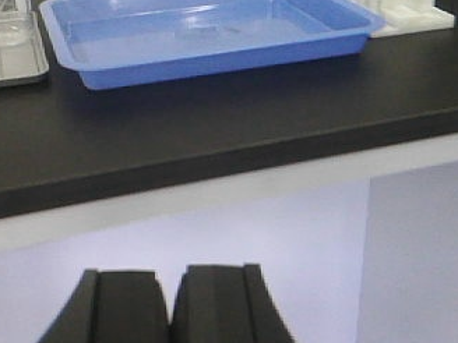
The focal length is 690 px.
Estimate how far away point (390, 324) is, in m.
1.09
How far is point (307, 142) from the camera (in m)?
0.55
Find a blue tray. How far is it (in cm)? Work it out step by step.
Location: (196, 28)
Edge pixels: (53, 46), (359, 5)
Apparent size = √((359 - 53)² + (46 - 5)²) = 309 px
True size ≈ 32.8 cm
Depth = focal length × true size / apparent size = 690 × 32.8 / 309 = 73.2 cm
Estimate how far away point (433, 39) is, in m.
0.73
